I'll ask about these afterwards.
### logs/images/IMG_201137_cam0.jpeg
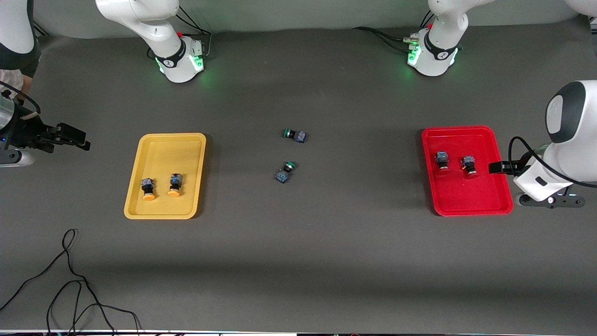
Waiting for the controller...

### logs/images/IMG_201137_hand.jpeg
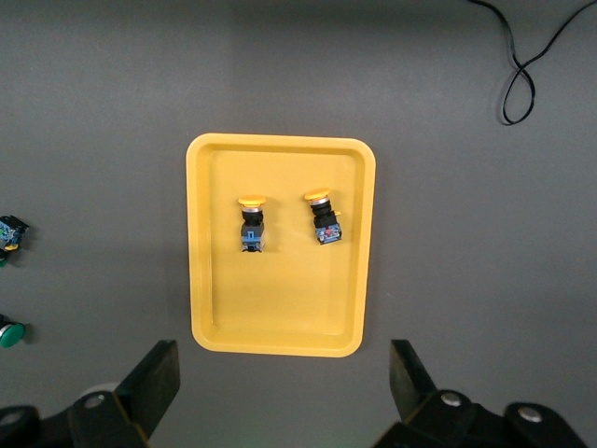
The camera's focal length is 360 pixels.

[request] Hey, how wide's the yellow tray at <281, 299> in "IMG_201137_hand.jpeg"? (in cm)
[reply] Roughly 26.5 centimeters
